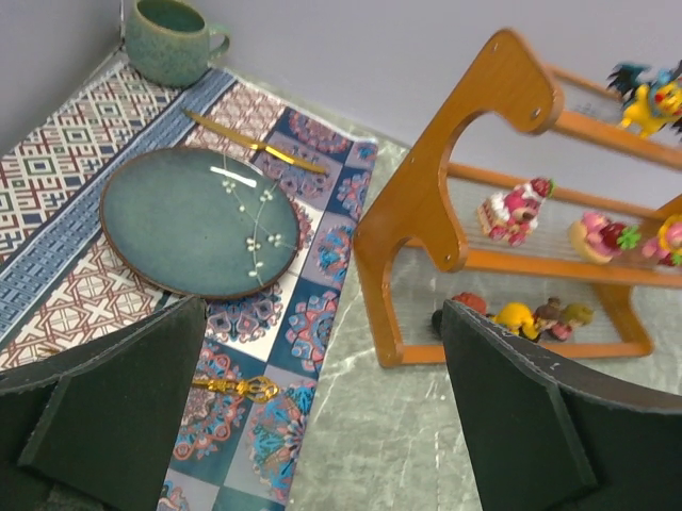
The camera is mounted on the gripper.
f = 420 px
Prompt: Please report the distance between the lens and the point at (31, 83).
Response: 45.8 centimeters.

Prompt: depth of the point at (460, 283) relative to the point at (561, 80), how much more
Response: 22.7 centimeters.

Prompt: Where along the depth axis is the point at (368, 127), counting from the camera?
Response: 73.8 centimeters.

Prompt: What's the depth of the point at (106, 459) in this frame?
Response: 8.6 centimeters.

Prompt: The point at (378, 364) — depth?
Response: 47.4 centimeters.

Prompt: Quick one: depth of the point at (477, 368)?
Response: 11.0 centimeters.

